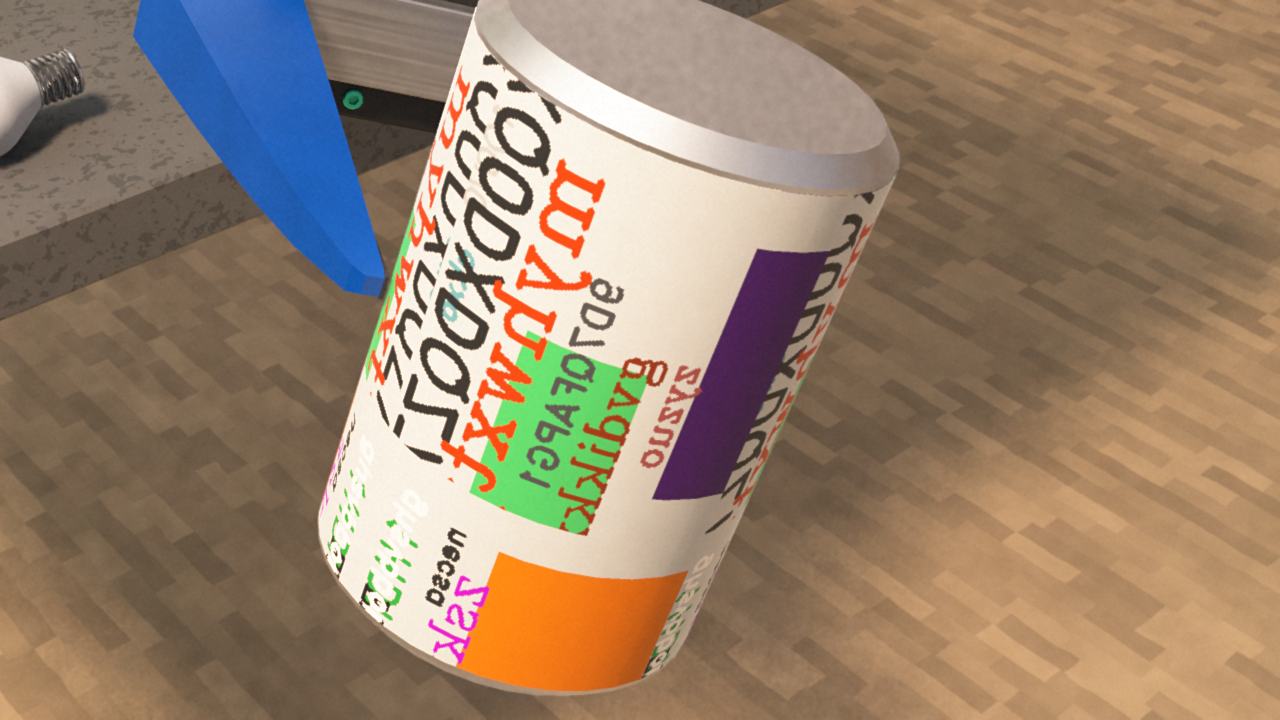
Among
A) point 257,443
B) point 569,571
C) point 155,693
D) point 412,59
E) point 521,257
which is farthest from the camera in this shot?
point 257,443

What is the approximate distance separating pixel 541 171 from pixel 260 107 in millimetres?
91

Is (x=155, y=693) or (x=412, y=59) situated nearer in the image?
(x=412, y=59)

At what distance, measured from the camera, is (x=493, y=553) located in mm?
282

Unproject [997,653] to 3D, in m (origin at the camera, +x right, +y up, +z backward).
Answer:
(0.318, -0.261, -1.516)

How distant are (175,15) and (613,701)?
1178 millimetres

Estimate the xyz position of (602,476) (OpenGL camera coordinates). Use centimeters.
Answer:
(-0.6, -1.9, -27.4)

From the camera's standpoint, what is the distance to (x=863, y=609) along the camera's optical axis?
1559mm

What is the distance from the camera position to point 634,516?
28.0cm

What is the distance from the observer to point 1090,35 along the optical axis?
8.196 ft

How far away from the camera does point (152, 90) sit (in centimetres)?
63.3

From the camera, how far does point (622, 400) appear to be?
0.27 meters

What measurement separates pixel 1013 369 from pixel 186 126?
136.6 centimetres

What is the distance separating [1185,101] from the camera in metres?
2.34

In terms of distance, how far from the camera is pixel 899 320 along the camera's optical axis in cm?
192.2

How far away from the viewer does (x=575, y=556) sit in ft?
0.92

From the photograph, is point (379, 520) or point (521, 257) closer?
point (521, 257)

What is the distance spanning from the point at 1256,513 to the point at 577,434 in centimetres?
153.1

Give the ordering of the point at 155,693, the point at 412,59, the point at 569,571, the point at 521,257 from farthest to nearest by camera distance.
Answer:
the point at 155,693
the point at 412,59
the point at 569,571
the point at 521,257

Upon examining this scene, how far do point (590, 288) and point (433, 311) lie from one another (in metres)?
0.03

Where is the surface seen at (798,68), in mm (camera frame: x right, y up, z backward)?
(27, 50, -292)

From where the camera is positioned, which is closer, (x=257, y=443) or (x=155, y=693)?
(x=155, y=693)

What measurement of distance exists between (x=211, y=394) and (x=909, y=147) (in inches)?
38.07
